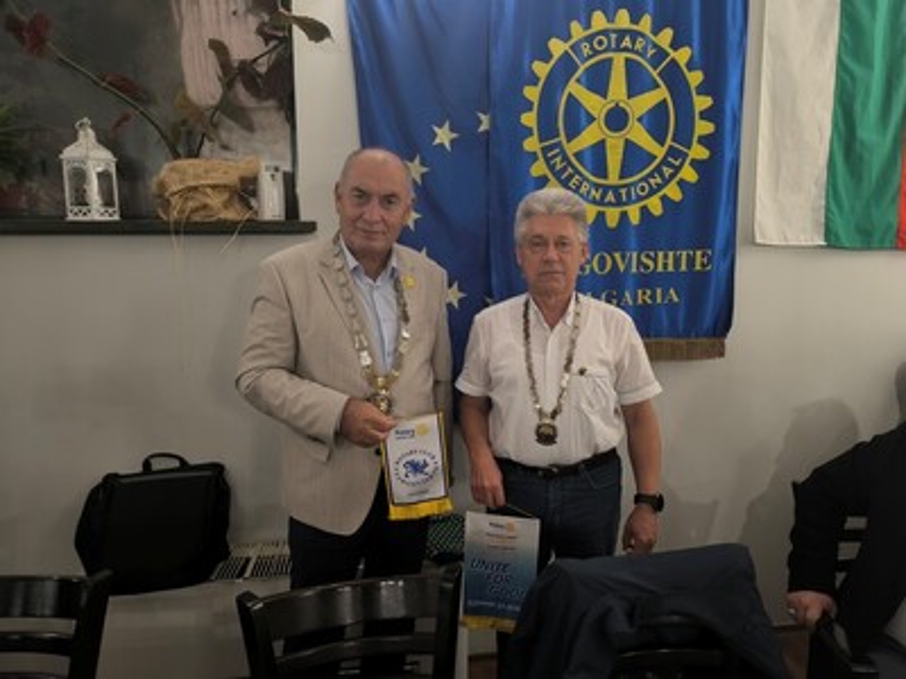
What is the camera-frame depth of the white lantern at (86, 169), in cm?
192.0
